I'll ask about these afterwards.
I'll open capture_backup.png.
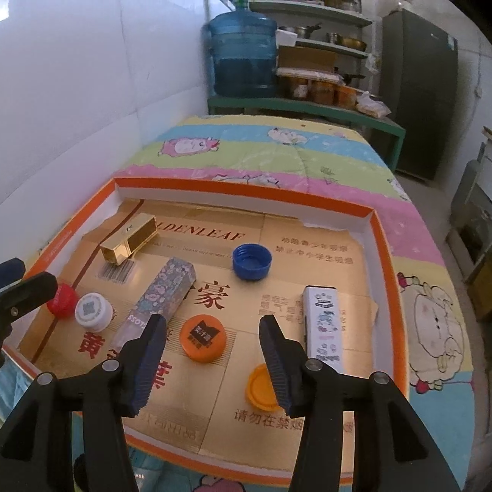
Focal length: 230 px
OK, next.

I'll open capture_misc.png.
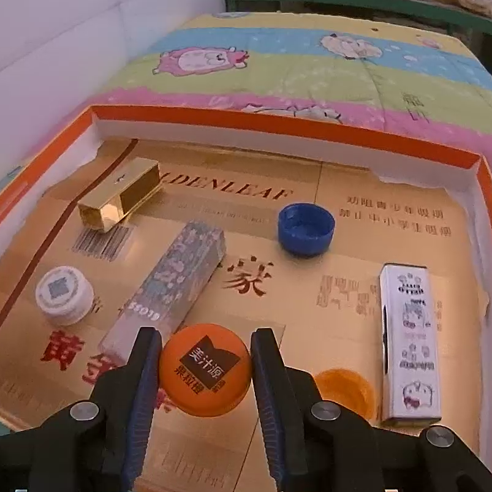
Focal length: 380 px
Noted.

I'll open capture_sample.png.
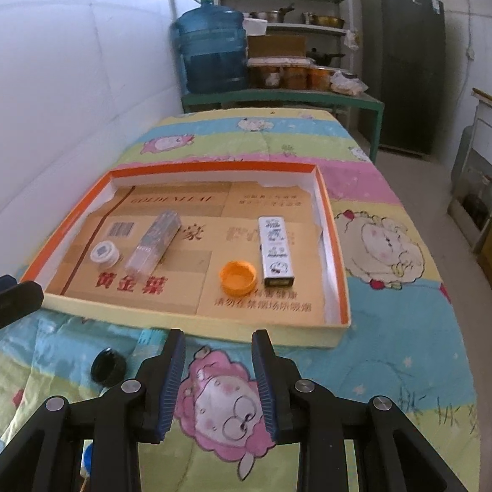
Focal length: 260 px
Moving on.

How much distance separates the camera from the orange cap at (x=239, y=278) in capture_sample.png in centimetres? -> 21.9 centimeters
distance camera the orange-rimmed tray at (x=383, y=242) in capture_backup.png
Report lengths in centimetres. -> 16.1 centimeters
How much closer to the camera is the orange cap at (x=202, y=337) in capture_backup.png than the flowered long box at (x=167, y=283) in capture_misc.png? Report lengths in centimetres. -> 2.9 centimeters
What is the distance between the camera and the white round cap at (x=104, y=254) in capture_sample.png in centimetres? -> 24.3 centimeters
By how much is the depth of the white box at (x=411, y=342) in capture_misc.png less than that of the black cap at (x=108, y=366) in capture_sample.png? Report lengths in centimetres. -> 2.7 centimeters
